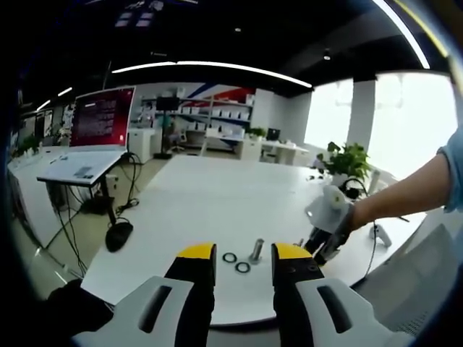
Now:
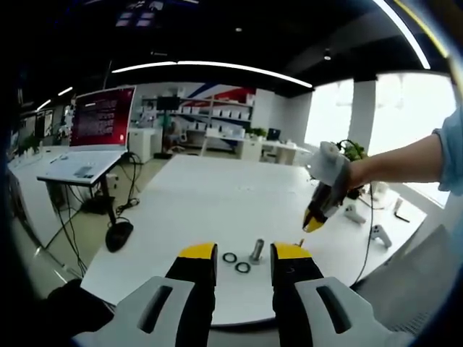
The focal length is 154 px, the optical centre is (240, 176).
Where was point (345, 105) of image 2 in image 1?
[344, 105]
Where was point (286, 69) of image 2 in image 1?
[284, 69]
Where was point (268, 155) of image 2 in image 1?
[268, 155]
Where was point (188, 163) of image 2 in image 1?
[188, 163]
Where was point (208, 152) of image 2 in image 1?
[208, 152]
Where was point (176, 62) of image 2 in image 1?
[176, 62]
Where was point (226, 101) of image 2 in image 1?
[225, 101]
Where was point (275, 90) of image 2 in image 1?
[274, 90]
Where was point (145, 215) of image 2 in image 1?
[144, 216]
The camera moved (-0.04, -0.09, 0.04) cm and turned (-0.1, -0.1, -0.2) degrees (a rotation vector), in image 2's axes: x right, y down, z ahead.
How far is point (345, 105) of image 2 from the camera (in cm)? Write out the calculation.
Match in image 1: (344, 105)
Lens distortion: too large to triangulate
Depth ≈ 245.9 cm
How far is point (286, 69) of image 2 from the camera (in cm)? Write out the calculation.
Match in image 1: (284, 69)
Lens distortion: too large to triangulate
Depth ≈ 339.6 cm
